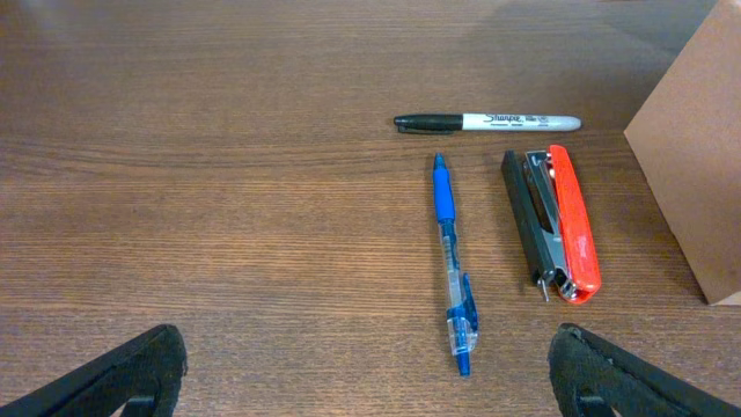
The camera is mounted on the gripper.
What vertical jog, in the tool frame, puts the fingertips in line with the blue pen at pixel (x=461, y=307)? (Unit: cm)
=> The up/down offset of the blue pen at pixel (x=461, y=307) from the tool axis, in the gripper's frame, is 6.4 cm down.
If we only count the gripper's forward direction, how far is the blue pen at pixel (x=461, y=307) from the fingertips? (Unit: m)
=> 0.087 m forward.
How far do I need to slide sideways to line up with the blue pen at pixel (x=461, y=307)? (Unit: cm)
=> Roughly 4.9 cm to the right for the blue pen at pixel (x=461, y=307).
